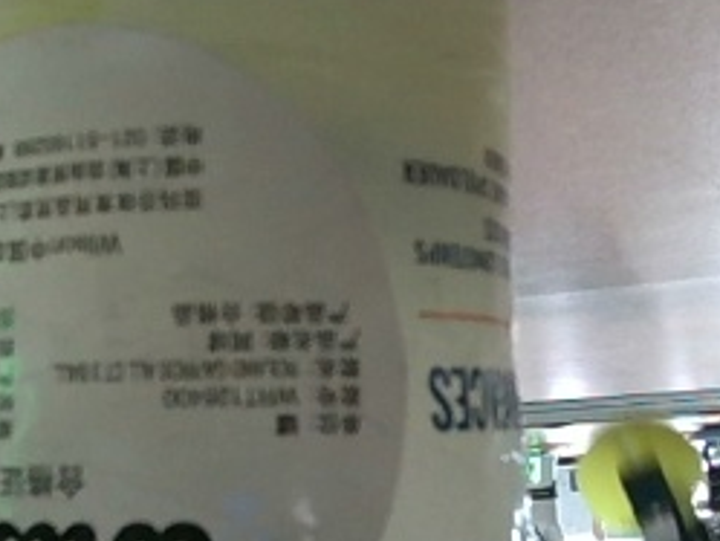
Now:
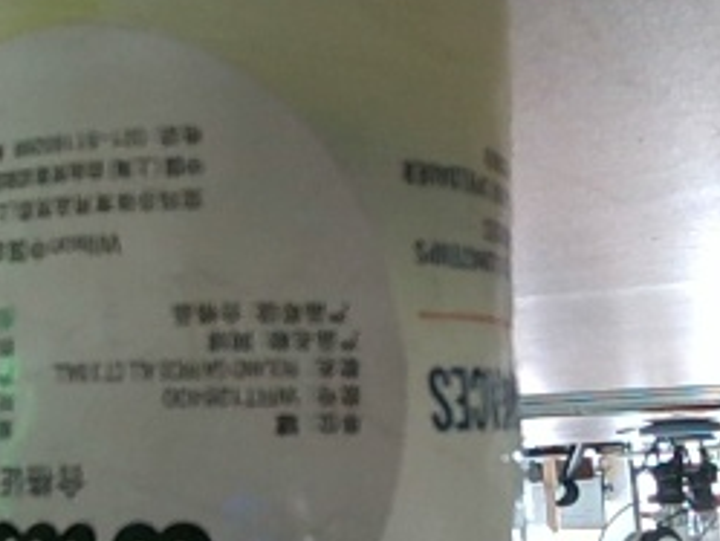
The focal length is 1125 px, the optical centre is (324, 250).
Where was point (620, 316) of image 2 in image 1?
[684, 313]
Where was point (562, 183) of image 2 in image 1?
[641, 161]
